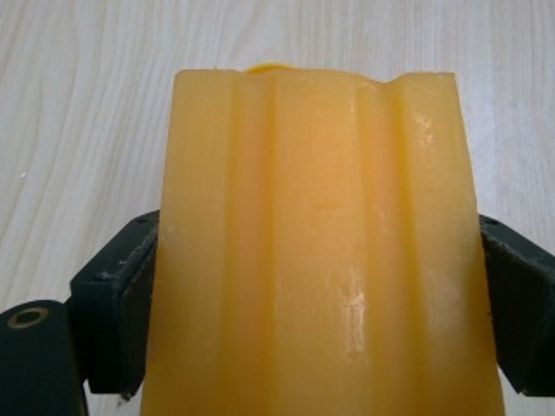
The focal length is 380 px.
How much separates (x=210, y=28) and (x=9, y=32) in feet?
0.45

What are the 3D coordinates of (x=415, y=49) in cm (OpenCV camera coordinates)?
(8.1, -9.4, 22.1)

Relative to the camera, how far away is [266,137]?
8.2 centimetres

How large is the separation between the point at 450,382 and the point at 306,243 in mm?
38

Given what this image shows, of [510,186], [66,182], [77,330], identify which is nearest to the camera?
[77,330]

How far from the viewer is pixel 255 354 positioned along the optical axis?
0.236ft

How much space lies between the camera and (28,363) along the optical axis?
5.4 centimetres

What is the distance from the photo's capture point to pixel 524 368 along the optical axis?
7.0 cm

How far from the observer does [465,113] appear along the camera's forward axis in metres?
0.21

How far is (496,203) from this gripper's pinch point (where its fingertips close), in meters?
0.13

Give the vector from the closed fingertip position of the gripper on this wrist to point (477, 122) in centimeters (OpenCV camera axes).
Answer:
(10.1, -5.5, 9.3)

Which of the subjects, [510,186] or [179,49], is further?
[179,49]

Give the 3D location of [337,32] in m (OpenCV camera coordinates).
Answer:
(0.036, -0.107, 0.228)

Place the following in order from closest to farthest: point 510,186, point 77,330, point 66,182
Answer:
point 77,330
point 510,186
point 66,182

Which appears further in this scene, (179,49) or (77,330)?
(179,49)

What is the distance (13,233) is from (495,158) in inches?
10.63

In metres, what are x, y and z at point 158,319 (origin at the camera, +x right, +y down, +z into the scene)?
(-0.024, 0.022, 0.074)

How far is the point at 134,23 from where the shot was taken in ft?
0.80

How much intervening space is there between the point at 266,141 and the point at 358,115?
21mm

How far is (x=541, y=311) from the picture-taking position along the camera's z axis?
0.07m

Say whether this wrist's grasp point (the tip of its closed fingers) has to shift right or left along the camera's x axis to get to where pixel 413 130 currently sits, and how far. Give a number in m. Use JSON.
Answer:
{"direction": "right", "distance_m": 0.020}

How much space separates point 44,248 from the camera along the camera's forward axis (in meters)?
0.21

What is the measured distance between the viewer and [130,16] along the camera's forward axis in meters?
0.24

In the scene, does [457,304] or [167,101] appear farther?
[167,101]

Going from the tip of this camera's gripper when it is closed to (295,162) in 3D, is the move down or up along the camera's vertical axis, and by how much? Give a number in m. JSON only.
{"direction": "up", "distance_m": 0.017}

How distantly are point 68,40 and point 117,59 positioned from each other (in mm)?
39
